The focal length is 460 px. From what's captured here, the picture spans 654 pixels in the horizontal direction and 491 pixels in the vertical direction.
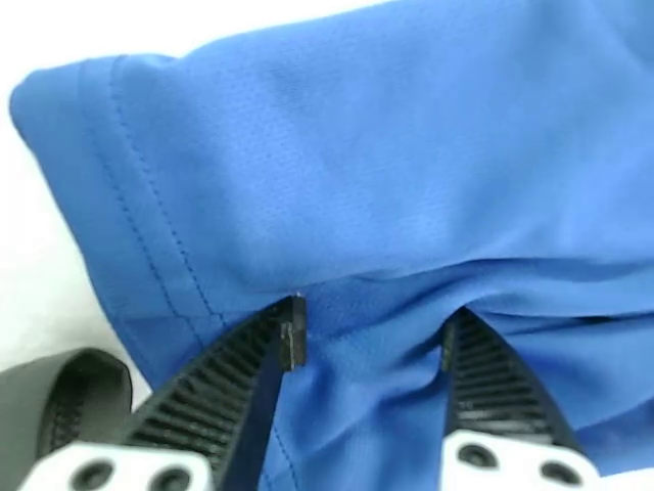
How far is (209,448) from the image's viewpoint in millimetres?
79

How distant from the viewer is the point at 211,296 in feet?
0.364

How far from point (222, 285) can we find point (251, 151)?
33 millimetres

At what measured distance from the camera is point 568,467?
7.1 centimetres

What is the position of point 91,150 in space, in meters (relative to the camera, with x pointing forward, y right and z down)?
(0.102, -0.052, -0.021)

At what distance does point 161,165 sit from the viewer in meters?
0.101

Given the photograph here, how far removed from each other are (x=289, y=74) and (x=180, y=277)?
52 mm

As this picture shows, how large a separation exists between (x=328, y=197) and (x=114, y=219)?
49mm

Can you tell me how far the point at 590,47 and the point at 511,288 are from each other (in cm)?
5.7

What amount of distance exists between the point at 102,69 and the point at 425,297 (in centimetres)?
9.0

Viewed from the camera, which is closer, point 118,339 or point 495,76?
point 495,76

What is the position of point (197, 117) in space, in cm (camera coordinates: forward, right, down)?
(9.6, -2.7, -2.7)

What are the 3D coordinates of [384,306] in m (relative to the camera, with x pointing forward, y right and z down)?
(0.120, 0.015, 0.016)

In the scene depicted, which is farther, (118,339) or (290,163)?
(118,339)

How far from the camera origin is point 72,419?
0.433 feet

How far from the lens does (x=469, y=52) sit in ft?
0.325

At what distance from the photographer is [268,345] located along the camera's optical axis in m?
0.104

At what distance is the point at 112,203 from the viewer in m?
0.104

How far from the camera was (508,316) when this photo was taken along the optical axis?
0.123m

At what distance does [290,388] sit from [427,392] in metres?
0.038
